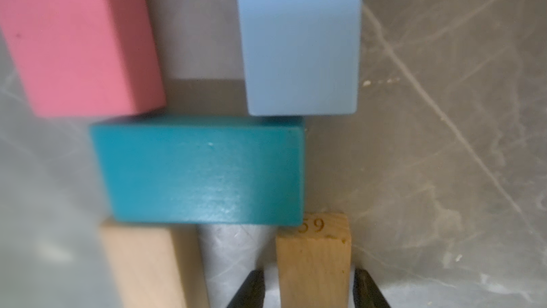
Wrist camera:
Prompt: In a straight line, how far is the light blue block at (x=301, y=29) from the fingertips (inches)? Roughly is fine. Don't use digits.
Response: three inches

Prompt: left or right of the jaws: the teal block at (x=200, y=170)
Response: left

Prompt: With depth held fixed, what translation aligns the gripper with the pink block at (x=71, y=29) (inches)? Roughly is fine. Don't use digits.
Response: two inches left; three inches up

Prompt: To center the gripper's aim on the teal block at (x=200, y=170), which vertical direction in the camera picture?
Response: up

